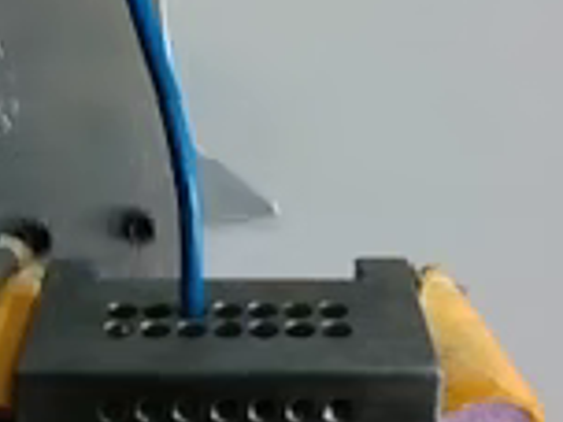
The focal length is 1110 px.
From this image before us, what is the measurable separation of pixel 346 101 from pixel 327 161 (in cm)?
1.9

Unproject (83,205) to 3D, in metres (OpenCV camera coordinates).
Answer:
(-0.057, -0.002, 0.315)

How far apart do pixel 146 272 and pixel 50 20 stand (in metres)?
0.077

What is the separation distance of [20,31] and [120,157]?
1.78 inches

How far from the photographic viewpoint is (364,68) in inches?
13.70

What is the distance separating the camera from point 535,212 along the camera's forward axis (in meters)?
0.373

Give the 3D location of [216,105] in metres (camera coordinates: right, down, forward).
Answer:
(-0.020, -0.032, 0.340)

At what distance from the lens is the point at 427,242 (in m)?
0.366

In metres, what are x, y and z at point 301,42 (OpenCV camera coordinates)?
(0.006, -0.052, 0.341)

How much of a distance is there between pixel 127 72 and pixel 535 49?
0.134m

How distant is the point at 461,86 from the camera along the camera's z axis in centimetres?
35.7

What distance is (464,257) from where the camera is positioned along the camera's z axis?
0.370 meters

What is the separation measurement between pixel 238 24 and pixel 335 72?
1.34 inches

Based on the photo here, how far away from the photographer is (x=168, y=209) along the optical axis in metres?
0.321

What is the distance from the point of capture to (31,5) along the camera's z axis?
0.996 feet

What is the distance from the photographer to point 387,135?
35.4cm

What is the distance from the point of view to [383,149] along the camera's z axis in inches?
13.98

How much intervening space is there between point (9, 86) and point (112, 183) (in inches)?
1.57
